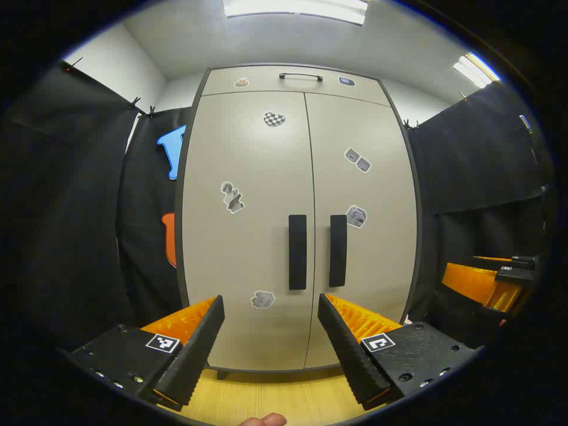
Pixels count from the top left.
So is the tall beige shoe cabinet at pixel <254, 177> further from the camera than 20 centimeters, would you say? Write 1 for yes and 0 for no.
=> 1
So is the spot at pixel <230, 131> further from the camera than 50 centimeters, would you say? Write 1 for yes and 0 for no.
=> 0
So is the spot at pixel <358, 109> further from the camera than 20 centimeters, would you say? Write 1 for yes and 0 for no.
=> 1
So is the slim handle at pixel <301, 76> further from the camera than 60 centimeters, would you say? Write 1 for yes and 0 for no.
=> 0
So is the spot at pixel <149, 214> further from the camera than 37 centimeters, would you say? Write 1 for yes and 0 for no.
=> 1
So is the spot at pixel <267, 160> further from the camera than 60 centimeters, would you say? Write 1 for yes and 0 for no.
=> 0
